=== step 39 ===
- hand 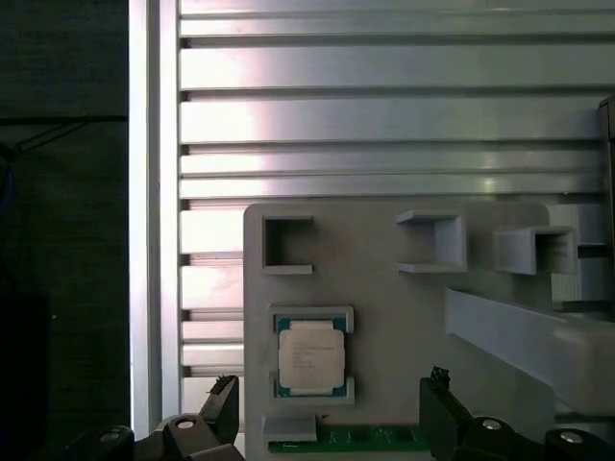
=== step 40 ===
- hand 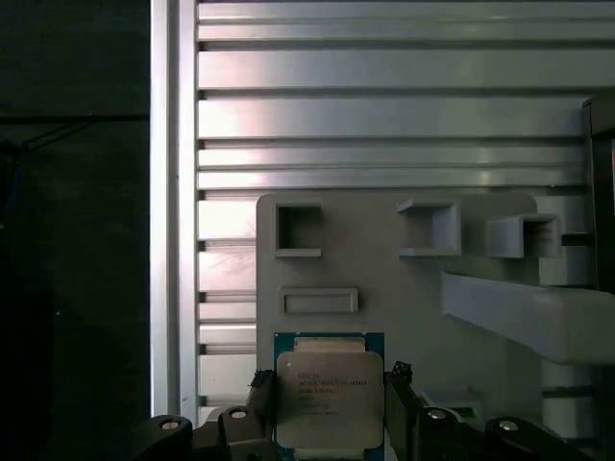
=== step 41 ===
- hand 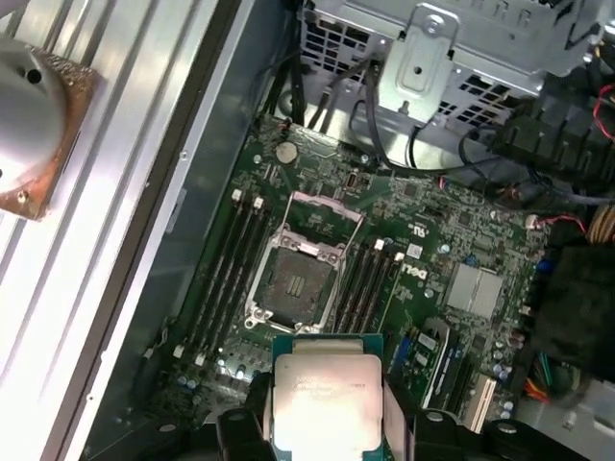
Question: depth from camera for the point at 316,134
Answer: Around 36.2cm

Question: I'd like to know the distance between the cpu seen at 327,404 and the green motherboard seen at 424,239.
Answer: Around 24.6cm

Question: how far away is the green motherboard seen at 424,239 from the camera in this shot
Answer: Around 36.2cm

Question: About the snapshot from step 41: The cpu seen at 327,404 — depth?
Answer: Around 14.8cm

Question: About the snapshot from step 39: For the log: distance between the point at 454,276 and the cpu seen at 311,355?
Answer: Around 11.4cm

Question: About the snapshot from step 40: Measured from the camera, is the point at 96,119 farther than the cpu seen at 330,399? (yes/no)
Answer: Yes

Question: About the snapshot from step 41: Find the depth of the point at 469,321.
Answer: Around 36.0cm

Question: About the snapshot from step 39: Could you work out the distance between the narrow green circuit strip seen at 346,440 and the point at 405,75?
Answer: Around 25.7cm

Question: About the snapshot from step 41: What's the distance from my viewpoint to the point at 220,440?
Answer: Around 9.6cm

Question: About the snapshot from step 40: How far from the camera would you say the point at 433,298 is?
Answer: Around 28.9cm

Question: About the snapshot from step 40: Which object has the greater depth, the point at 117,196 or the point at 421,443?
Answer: The point at 117,196

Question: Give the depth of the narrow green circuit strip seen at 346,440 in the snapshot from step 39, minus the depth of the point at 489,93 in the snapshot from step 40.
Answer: -5.6cm

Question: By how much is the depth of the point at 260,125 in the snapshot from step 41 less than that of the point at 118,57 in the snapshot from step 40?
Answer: 79.2cm

